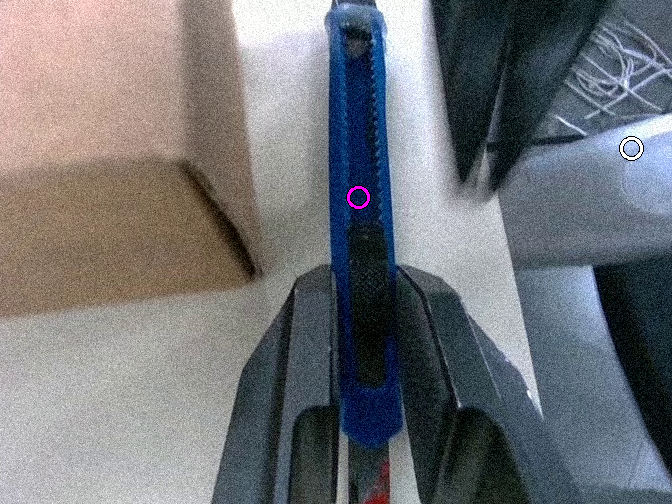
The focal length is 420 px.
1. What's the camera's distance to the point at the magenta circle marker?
~10.7 cm.
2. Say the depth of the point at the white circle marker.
~26.6 cm.
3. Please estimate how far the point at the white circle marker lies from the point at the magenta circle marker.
~24.6 cm.
